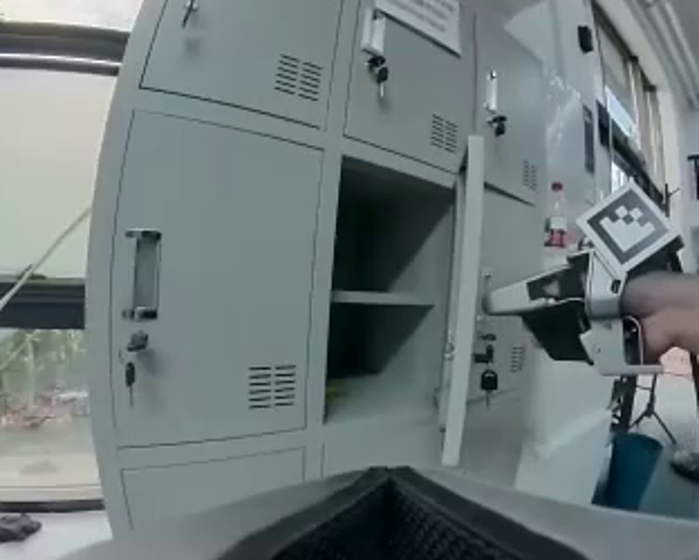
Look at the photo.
What is the distance between the camera and pixel (543, 489)? [cm] Digits only.
Answer: 73.9
Work out how far pixel (561, 68) is from the camera's viewpoint. [cm] Digits only.
Answer: 169.5
Give me the depth of pixel (72, 305). [cm] Digits only.
Answer: 87.2
Please determine whether pixel (180, 314) is closer to the camera than pixel (603, 422).
Answer: yes
Please verify whether the lens is less than 20 centimetres from pixel (265, 164).
Answer: no
